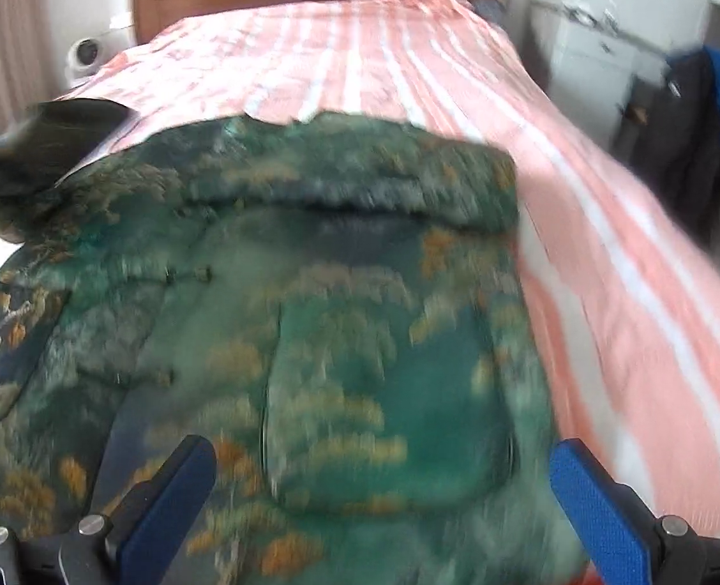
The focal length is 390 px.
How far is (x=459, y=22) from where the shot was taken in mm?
1484

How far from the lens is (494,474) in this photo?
18.6 centimetres

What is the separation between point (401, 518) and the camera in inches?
6.83

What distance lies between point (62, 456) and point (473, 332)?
289 mm

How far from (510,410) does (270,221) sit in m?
0.256

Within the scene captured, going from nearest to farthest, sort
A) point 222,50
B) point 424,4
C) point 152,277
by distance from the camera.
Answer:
point 152,277 → point 222,50 → point 424,4

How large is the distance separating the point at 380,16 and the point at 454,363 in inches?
68.50

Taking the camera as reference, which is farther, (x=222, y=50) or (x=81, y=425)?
(x=222, y=50)

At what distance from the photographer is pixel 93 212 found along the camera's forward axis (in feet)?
1.214

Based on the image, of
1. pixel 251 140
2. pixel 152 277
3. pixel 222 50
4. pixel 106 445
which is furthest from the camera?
pixel 222 50

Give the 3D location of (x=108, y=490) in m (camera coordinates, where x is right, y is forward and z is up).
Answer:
(-0.151, 0.175, -0.113)

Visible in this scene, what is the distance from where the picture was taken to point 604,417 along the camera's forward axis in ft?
0.767

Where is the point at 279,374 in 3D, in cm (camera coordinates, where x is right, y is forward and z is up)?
(-4.9, 23.4, -5.0)

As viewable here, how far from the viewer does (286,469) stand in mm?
193

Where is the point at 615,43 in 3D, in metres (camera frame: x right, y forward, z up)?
(1.197, 1.306, 1.235)

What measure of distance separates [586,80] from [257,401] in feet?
6.630

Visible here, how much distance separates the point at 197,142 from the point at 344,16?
137.8 centimetres

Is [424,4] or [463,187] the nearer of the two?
[463,187]

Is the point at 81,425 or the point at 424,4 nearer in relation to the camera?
the point at 81,425

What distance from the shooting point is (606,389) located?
0.251m

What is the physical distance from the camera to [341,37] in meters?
1.245

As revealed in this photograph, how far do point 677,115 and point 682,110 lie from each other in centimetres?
4.2

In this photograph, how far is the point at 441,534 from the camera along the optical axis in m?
0.167
